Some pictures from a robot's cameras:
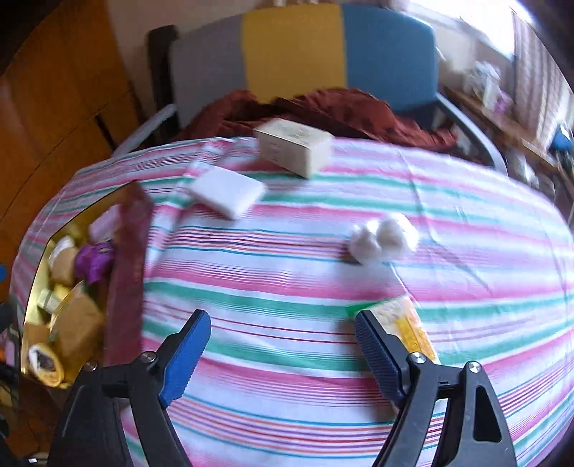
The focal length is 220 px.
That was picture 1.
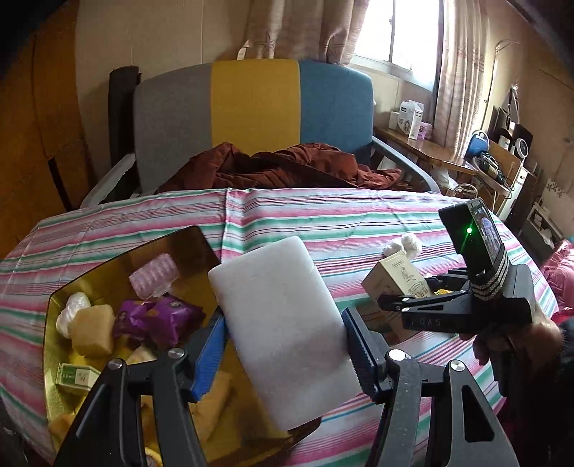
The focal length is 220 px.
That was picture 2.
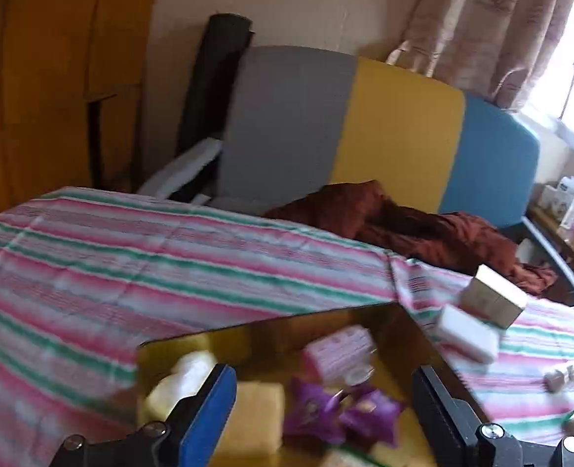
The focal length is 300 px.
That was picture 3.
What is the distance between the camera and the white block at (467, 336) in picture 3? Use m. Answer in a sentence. It's about 0.323 meters away.
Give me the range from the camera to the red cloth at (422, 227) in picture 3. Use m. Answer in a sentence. The red cloth at (422, 227) in picture 3 sits about 0.604 meters away.
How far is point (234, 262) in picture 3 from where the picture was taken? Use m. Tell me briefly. Estimated at 0.421 meters.
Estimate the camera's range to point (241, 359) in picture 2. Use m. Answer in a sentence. I'd estimate 0.099 meters.
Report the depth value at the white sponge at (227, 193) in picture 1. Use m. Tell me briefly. Roughly 0.257 meters from the viewpoint.
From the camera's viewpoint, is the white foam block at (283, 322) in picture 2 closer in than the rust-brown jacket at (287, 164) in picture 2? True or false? true
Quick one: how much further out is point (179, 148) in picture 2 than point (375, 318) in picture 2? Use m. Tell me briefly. About 0.552 meters.
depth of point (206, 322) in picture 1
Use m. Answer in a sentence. Point (206, 322) in picture 1 sits about 0.118 meters away.
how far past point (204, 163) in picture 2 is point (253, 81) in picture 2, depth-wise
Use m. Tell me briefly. About 0.189 meters further away.
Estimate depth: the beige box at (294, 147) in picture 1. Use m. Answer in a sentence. It's about 0.259 meters away.
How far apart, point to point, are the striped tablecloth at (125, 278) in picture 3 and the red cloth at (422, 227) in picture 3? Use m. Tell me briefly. About 0.564 meters, straight-line.
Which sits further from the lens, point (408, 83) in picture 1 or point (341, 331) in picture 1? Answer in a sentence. Point (408, 83) in picture 1 is the more distant one.
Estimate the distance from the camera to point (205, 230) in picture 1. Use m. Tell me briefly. Around 0.252 meters.
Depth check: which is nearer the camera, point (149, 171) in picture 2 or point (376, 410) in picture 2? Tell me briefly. Should be point (376, 410) in picture 2.
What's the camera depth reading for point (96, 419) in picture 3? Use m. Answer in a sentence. Point (96, 419) in picture 3 sits about 0.202 meters away.
